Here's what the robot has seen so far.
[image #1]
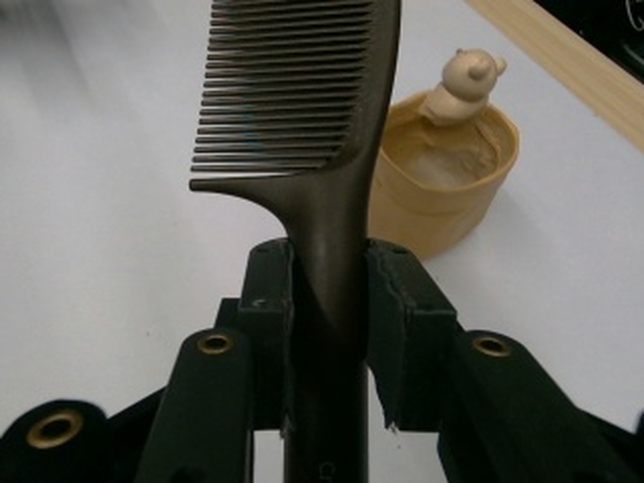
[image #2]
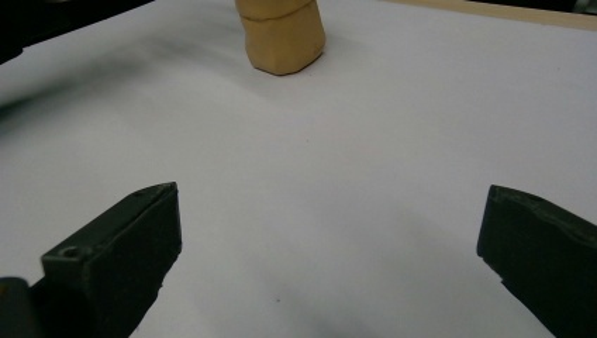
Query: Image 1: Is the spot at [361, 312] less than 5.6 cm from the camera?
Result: no
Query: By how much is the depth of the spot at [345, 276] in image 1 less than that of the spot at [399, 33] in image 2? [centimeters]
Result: 25.4 cm
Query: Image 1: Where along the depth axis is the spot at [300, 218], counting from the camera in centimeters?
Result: about 8.7 cm
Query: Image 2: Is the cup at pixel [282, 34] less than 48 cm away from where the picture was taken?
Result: yes
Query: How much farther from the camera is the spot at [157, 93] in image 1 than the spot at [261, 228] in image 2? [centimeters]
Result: 14.0 cm
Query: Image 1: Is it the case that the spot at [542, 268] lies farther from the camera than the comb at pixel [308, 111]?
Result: yes
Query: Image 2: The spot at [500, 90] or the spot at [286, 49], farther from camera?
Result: the spot at [286, 49]
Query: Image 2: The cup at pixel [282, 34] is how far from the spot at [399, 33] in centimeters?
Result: about 14.5 cm
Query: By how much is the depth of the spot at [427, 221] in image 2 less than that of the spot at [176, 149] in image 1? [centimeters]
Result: 12.9 cm
